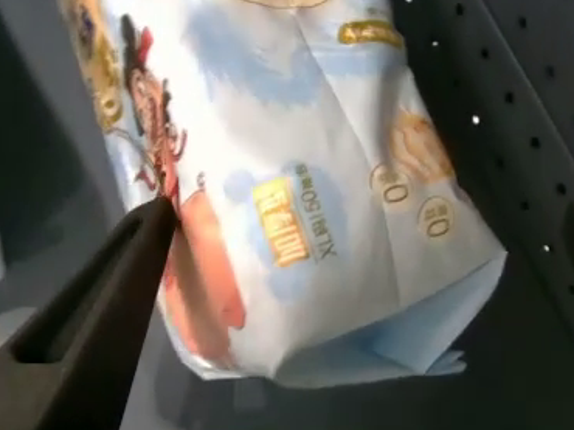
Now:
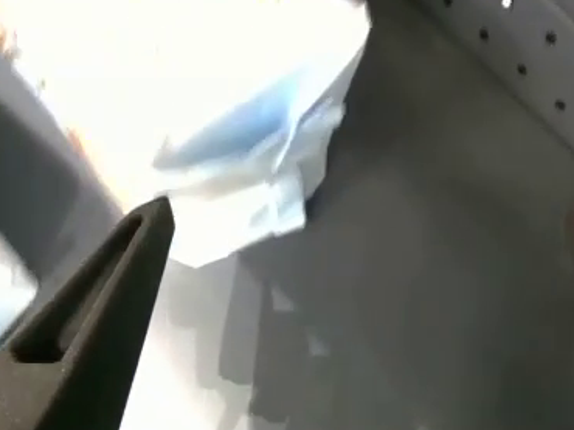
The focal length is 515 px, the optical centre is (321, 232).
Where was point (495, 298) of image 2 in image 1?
[447, 409]
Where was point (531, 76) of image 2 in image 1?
[529, 212]
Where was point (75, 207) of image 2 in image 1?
[72, 198]
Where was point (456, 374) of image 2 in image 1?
out of view
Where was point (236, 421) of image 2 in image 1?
out of view
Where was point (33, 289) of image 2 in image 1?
out of view
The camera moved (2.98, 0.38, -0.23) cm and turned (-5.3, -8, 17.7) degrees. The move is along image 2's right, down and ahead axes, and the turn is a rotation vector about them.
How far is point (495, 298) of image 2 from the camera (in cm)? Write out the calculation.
Match in image 1: (447, 409)
Lens distortion: small
With the camera's turn undone = (447, 409) rotated by (5.3, 8, -17.7) degrees = (564, 307)
Shift in x = 564 - 495 = 69 px
Pixels from centre = 564 - 321 = 243 px
Depth = (focal length · move right - pixels from centre · move ahead) / shift = (515 · 2.98 - 243 · (-0.23)) / 69 = (1534.7 - (-55.89)) / 69 = 1590.59 / 69 = 23.1 cm
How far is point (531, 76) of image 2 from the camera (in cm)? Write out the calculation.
Match in image 1: (529, 212)
Lens distortion: small
With the camera's turn undone = (529, 212) rotated by (5.3, 8, -17.7) degrees = (595, 82)
Shift in x = 595 - 531 = 64 px
Pixels from centre = 595 - 321 = 274 px
Depth = (focal length · move right - pixels from centre · move ahead) / shift = (515 · 2.98 - 274 · (-0.23)) / 64 = (1534.7 - (-63.02)) / 64 = 1597.72 / 64 = 25.0 cm
